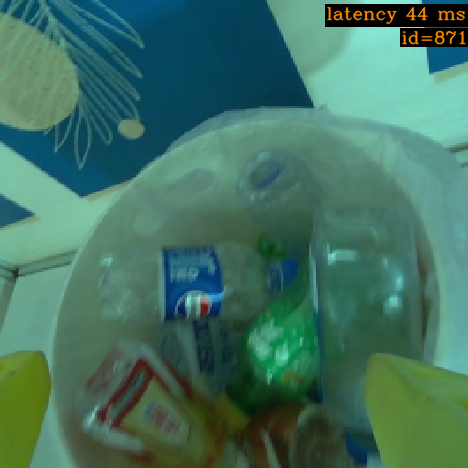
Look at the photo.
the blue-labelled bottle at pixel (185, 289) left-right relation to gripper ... left
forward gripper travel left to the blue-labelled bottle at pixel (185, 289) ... 15.5 centimeters
